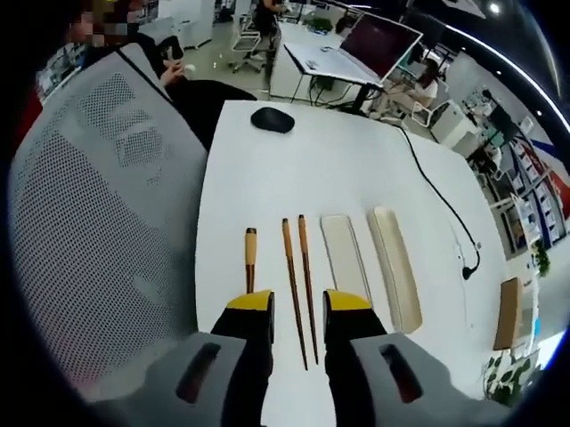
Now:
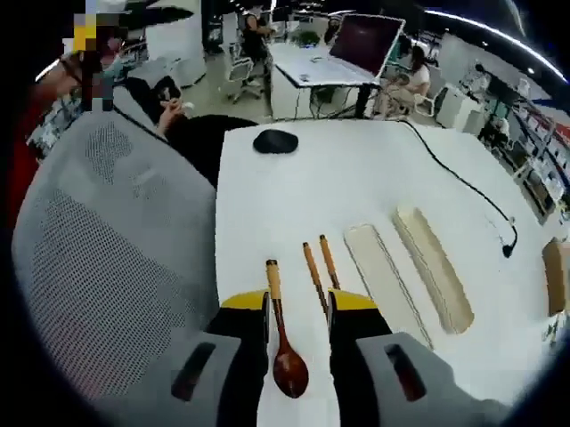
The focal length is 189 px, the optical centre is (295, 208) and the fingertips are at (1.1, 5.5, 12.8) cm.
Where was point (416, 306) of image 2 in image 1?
[372, 297]
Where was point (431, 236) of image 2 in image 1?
[399, 237]
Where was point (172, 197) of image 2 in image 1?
[163, 151]
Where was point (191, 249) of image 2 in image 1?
[176, 206]
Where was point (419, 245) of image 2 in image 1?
[386, 244]
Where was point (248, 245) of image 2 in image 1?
[231, 212]
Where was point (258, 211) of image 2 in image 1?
[245, 181]
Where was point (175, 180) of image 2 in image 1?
[170, 136]
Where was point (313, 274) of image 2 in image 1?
[287, 248]
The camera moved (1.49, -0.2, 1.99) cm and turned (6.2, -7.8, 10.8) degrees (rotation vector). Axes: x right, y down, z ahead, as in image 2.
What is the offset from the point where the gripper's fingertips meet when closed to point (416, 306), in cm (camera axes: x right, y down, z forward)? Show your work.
Match in image 1: (372, 297)
Lens distortion: too large to triangulate
Depth by eye ≈ 20.2 cm
Right of the camera ≈ 17.4 cm
Down from the camera ≈ 14.1 cm
From the fingertips = (right, down, depth) − fingertips = (17.4, 14.1, 20.2) − (1.1, 5.5, 12.8) = (16.3, 8.6, 7.4) cm
Between the fingers? no
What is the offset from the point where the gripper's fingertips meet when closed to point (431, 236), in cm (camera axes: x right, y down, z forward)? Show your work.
Match in image 1: (399, 237)
Lens distortion: too large to triangulate
Depth by eye ≈ 25.3 cm
Right of the camera ≈ 22.8 cm
Down from the camera ≈ 4.7 cm
From the fingertips = (right, down, depth) − fingertips = (22.8, 4.7, 25.3) − (1.1, 5.5, 12.8) = (21.7, -0.8, 12.5) cm
Between the fingers? no
